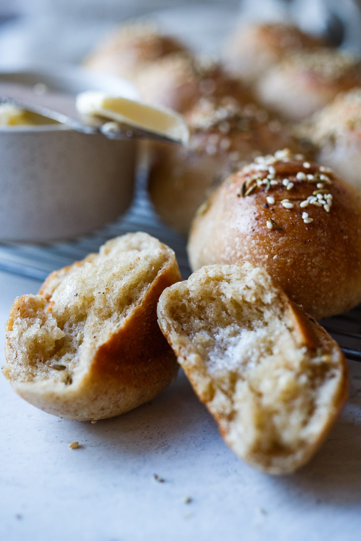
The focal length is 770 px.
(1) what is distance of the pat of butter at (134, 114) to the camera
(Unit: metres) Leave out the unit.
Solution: 0.301
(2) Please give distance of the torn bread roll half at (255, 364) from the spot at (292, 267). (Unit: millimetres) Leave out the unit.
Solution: 44
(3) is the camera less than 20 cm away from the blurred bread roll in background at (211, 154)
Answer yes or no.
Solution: no
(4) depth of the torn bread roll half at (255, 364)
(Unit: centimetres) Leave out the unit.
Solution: 23.2
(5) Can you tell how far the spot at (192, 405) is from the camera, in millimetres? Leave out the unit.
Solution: 260
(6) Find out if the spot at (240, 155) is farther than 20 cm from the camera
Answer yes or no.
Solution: yes
